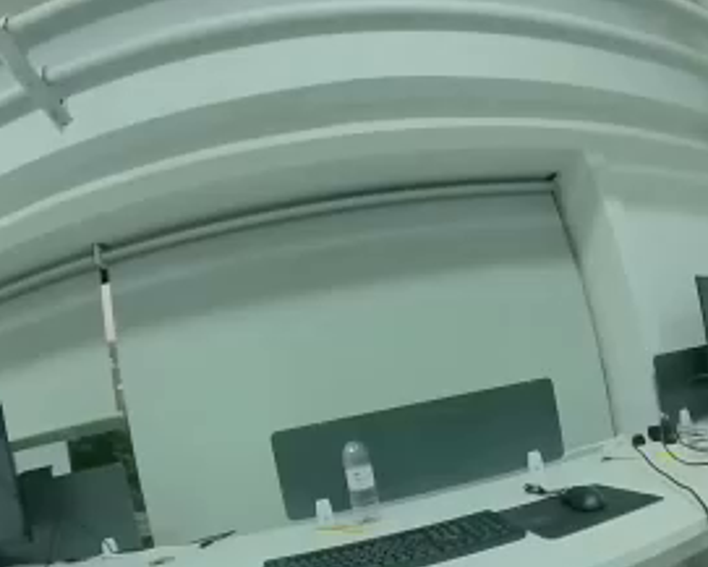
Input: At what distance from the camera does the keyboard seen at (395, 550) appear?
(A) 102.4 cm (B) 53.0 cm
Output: B
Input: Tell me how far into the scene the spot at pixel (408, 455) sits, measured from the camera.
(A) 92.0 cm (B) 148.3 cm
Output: A
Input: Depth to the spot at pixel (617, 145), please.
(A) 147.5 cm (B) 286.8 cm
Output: A
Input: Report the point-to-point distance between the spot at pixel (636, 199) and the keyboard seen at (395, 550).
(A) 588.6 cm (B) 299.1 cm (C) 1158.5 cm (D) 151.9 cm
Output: D
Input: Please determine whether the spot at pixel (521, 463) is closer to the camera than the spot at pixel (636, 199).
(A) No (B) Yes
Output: B
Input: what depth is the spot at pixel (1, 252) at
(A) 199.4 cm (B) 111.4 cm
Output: B
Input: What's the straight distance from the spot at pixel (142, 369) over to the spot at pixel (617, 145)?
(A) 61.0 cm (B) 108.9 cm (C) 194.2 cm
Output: C
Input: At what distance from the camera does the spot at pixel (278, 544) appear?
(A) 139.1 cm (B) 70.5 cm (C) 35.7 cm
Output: B
